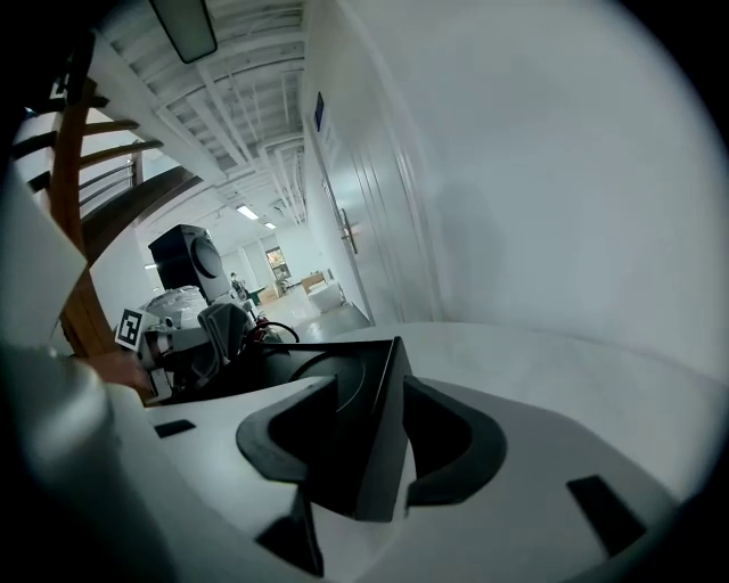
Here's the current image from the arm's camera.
**Which is nearer in depth, point (515,195) or point (314,134)?**
point (515,195)

**From where the camera stands, is point (431,186) or point (214,336) closer?**
point (214,336)

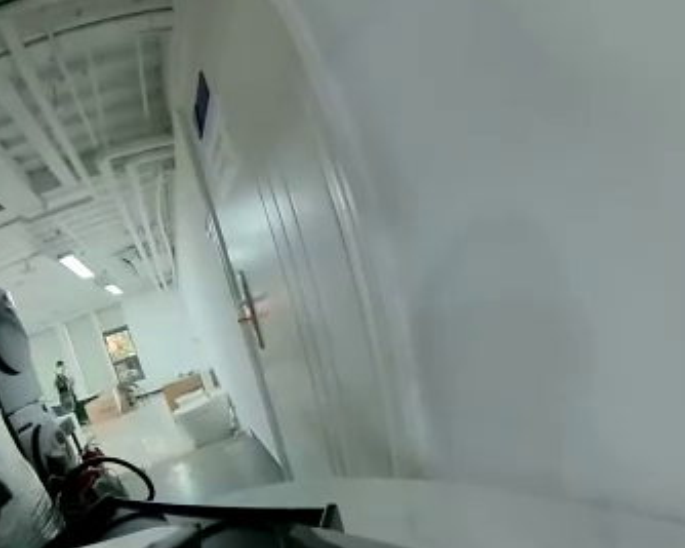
**Which is nearer in depth, the box at (197,514) or point (15,245)?**
the box at (197,514)

**From where the camera stands, is point (247,183) or point (9,317) closer?**
point (247,183)

